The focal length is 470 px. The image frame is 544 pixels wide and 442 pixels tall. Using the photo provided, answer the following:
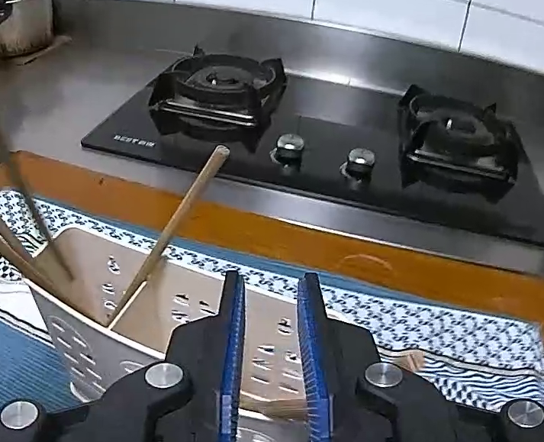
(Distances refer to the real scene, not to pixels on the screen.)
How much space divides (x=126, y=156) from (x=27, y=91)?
1.151 ft

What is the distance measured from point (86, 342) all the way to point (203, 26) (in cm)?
88.3

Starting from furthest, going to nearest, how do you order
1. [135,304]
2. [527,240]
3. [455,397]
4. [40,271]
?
[527,240] > [455,397] > [135,304] > [40,271]

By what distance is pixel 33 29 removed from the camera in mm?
937

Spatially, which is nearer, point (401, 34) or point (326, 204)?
point (326, 204)

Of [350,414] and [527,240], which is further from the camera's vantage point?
[527,240]

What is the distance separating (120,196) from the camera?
0.576 metres

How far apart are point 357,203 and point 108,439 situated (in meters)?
0.593

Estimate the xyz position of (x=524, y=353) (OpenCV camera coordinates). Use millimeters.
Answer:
(248, 136, 405)

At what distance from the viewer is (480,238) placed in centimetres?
60.1

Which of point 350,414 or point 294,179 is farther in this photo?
point 294,179

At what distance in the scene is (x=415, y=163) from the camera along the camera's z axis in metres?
0.732

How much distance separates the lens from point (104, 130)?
722 millimetres

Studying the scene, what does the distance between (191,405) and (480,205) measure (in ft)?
2.190

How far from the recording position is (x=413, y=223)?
0.617 m

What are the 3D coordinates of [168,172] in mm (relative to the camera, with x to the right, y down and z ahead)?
(-147, -67, 653)

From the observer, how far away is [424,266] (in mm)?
523

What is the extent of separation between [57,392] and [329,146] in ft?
1.822

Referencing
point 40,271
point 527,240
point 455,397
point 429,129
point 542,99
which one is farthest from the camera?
point 542,99

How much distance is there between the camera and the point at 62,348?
11.71 inches

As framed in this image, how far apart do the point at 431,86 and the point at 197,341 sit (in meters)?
0.968

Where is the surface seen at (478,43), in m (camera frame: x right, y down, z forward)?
(0.445, -0.368, 0.880)

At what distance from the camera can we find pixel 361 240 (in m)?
0.558
